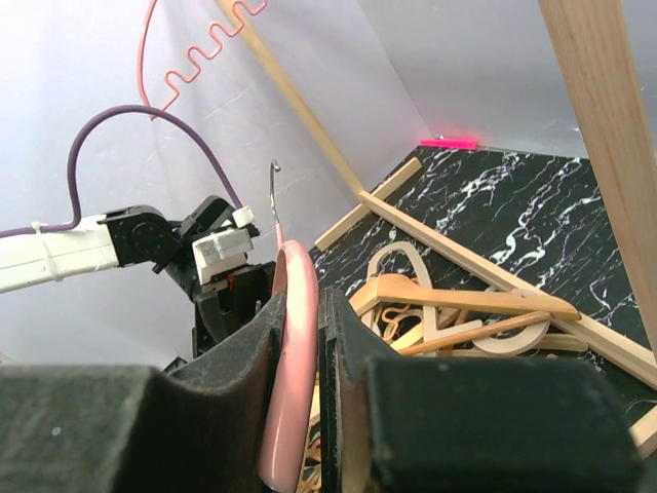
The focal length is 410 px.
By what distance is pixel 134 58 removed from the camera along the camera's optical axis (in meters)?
0.658

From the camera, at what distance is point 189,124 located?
2.356 feet

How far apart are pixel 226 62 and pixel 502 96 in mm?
473

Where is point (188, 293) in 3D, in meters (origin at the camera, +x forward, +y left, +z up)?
(0.472, 0.165, -0.050)

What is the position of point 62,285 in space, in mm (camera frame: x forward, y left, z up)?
(725, 484, -63)

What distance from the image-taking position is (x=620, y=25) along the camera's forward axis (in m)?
0.159

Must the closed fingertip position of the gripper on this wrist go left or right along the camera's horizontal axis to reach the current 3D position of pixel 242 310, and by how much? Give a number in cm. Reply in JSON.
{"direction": "left", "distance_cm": 8.8}

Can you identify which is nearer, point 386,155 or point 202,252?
point 202,252

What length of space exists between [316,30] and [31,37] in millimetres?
460

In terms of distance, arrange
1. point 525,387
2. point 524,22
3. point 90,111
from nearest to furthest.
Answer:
point 525,387 → point 524,22 → point 90,111

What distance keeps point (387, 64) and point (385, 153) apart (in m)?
0.180

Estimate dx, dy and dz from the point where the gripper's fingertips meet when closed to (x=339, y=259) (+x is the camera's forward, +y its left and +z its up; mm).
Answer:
(616, -27, 0)

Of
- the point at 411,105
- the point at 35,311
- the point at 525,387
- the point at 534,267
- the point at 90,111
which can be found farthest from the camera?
the point at 411,105

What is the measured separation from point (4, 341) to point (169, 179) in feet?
1.360

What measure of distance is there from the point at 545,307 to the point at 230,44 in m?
0.649

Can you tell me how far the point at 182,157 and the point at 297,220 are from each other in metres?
0.256

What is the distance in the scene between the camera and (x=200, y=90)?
709 mm

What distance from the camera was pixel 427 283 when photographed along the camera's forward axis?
51.1 cm

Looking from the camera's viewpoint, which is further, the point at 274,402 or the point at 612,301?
the point at 612,301

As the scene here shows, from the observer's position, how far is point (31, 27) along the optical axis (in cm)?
59.9

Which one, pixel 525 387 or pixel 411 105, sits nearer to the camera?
pixel 525 387

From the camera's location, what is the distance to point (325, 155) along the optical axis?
0.832 meters

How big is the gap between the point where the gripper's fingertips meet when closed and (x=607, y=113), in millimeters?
152

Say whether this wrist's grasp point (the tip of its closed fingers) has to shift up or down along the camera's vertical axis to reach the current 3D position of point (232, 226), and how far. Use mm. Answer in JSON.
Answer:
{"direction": "up", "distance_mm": 43}

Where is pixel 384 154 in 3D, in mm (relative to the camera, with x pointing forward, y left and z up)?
(886, -121, 210)

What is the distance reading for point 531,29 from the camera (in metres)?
0.527

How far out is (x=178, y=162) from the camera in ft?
2.404
